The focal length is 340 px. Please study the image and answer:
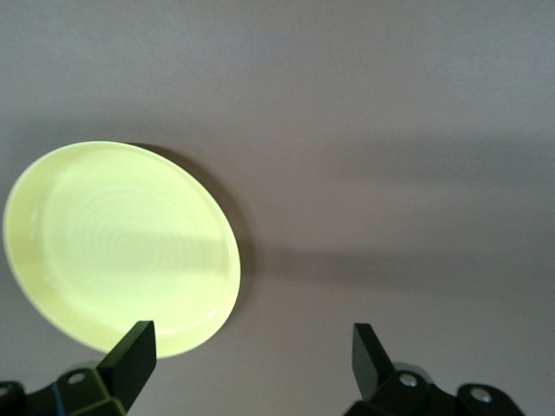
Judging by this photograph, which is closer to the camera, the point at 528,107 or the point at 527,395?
the point at 528,107

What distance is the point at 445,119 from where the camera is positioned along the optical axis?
0.223 metres

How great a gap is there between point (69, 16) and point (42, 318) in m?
0.258

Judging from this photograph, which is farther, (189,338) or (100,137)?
(189,338)

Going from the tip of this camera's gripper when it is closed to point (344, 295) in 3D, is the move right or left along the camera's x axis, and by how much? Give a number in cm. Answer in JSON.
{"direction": "right", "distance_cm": 6.4}

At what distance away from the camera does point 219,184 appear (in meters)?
0.250

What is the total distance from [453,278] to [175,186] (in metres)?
0.226

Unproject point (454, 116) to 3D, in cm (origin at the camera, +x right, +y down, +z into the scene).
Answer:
(11.7, -6.2, 22.2)

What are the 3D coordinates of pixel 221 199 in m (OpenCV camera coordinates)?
(-0.044, -0.007, 0.254)

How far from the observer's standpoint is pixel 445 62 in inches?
8.33

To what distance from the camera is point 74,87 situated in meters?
0.234

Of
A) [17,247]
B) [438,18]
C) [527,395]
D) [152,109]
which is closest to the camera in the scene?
[438,18]

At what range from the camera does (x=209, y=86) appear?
0.744 feet

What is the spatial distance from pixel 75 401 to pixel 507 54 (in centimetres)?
27.6

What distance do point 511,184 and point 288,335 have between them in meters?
0.209

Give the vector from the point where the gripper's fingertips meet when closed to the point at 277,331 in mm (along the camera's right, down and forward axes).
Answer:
(9, 46, 127)

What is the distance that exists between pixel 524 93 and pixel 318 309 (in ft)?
0.698

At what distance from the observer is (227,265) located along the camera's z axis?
26.8cm

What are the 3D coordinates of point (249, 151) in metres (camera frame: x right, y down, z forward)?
(-0.022, -0.041, 0.240)

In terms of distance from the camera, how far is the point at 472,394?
9.6cm

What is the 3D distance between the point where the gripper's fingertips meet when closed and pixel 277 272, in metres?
0.108

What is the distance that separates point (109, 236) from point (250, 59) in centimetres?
17.6

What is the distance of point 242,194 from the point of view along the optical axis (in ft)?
0.824

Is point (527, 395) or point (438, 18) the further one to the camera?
point (527, 395)

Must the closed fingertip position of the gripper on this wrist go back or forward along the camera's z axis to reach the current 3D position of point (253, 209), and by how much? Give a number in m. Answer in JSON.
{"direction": "forward", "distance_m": 0.091}

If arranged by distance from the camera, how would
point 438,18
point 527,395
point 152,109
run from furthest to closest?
point 527,395
point 152,109
point 438,18

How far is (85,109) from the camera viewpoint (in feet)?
0.781
